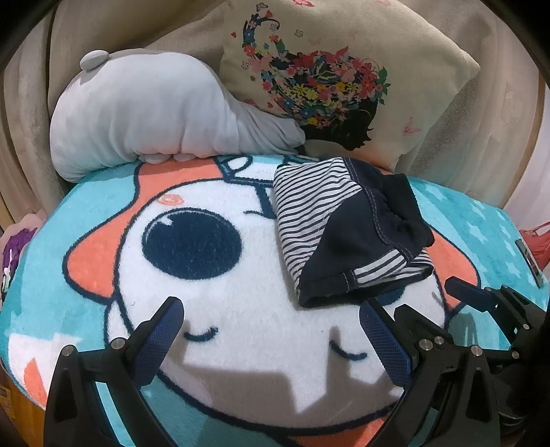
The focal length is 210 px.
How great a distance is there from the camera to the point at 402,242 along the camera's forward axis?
14.3 cm

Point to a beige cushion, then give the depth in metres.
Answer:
(343, 75), 0.184 metres

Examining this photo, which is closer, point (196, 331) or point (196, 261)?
point (196, 331)

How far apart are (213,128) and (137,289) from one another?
0.21 m

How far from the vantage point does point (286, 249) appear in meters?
0.18

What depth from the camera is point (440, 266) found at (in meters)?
0.20

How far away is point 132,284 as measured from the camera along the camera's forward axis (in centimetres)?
14.8

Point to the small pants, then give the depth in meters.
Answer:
[347,233], 0.154 meters

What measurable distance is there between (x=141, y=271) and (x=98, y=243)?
0.08 m

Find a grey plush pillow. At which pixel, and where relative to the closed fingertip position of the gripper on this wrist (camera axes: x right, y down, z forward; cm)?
(154,113), offset (-14.7, -18.6, 7.2)

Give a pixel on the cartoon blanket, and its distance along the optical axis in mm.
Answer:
(240, 309), 150 mm

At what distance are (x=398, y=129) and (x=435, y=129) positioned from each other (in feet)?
0.48

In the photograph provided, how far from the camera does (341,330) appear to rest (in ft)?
0.47

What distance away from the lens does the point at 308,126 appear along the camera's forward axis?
0.875 feet

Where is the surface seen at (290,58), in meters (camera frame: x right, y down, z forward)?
(0.021, -0.205, 0.181)

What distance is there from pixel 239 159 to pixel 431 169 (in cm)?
40.0

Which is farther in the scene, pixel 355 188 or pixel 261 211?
pixel 261 211

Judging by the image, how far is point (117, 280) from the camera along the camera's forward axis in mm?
148

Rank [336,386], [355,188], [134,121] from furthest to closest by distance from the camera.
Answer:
[134,121]
[355,188]
[336,386]

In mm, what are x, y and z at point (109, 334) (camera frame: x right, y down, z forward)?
(-128, 78, 115)

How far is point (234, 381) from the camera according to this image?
0.11 metres
